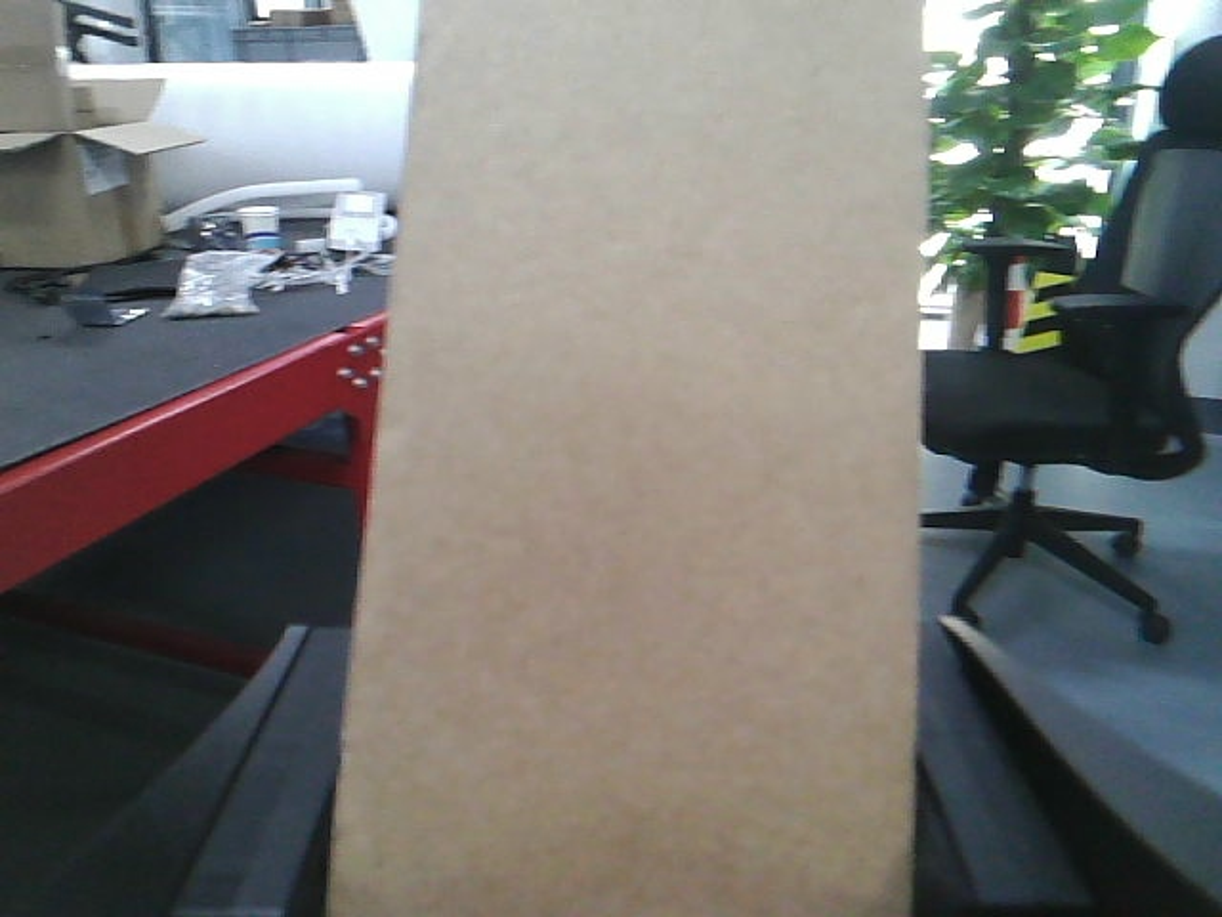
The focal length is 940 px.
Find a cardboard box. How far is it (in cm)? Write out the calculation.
Location: (631, 461)
Opposite edges: (377, 454), (917, 463)
Size in the image = √((917 - 377)² + (463 - 454)²) = 540 px
Real size ≈ 4.7 cm
Depth = focal length · real size / size in the image = 940 · 4.7 / 540 = 8.2 cm
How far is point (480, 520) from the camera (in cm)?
8.1
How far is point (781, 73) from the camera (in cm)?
8.5
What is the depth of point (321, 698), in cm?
9.1
